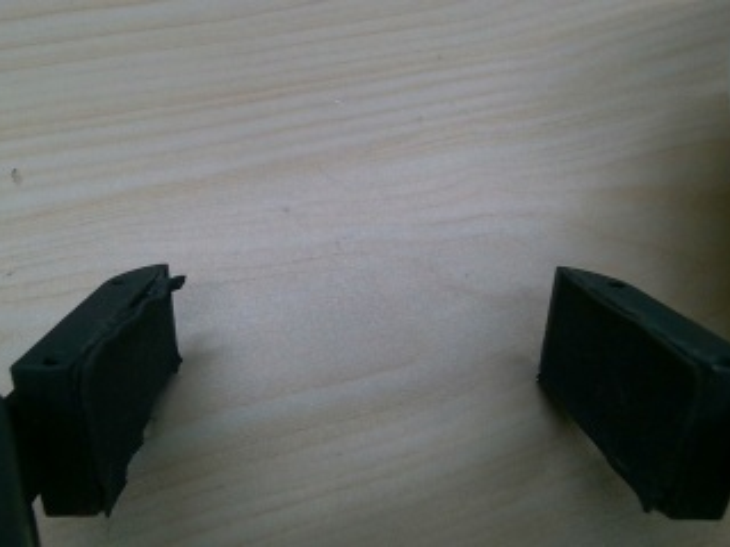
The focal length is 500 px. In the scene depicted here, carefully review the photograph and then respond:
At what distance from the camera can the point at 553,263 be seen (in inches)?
4.74

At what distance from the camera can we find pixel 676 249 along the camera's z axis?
0.126 m

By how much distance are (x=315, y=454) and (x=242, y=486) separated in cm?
1.5

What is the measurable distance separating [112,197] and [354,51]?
8.4 centimetres

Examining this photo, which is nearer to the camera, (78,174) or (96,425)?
(96,425)

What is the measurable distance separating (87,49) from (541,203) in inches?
5.49

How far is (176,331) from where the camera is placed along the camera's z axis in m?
0.104

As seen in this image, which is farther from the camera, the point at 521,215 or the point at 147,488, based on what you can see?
the point at 521,215

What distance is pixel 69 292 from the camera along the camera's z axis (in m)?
0.105

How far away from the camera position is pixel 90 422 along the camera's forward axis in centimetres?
6.3

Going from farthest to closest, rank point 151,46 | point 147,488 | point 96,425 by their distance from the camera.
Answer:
point 151,46
point 147,488
point 96,425

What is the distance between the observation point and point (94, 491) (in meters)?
0.065

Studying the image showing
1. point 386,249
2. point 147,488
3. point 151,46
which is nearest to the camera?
point 147,488

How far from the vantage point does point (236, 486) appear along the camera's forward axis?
9.1 centimetres

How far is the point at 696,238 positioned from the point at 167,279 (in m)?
0.124

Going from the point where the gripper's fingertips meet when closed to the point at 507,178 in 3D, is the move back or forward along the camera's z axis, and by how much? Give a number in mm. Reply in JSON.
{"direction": "forward", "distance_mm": 18}

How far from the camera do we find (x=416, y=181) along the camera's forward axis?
0.128 m

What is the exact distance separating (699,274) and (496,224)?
0.157 feet

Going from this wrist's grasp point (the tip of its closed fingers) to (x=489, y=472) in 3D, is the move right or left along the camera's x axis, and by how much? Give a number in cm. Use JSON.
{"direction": "right", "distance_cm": 2.4}

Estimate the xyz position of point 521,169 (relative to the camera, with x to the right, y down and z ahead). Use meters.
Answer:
(0.040, -0.027, 0.133)

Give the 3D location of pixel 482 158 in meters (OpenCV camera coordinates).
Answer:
(0.031, -0.030, 0.134)

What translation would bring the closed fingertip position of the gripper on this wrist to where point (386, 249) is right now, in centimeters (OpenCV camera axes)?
(0.5, -1.2, 0.5)

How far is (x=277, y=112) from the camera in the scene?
0.445 ft

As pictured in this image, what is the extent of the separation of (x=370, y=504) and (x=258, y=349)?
1.48 inches

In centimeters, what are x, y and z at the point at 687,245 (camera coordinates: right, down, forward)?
(7.8, -0.7, 12.7)

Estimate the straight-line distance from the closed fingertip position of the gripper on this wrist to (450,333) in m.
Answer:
0.020

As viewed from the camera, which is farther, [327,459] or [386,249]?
[386,249]
